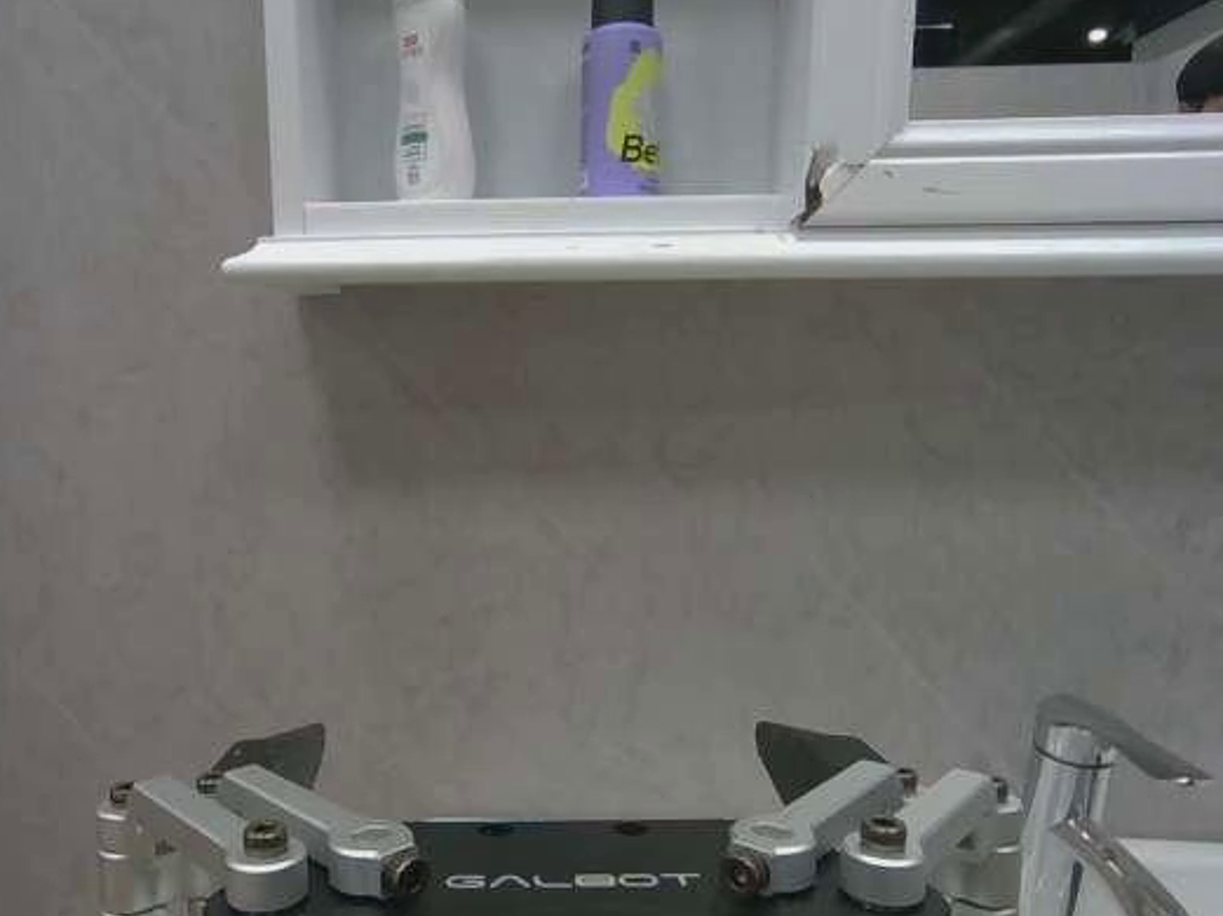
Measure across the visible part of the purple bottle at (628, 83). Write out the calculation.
Actual size ≈ 4.2 cm
Opposite edges: (583, 83), (660, 83)
Size in the image = 660 - 583 = 77 px
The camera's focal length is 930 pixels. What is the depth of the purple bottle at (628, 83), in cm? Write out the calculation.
Depth = focal length * actual size / size in the image = 930 * 4.2 / 77 = 50.7 cm
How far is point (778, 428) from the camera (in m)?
0.595
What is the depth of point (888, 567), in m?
0.605
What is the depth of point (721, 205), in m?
0.481
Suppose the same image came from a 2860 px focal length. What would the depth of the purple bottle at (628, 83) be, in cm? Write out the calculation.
Depth = focal length * actual size / size in the image = 2860 * 4.2 / 77 = 156.0 cm
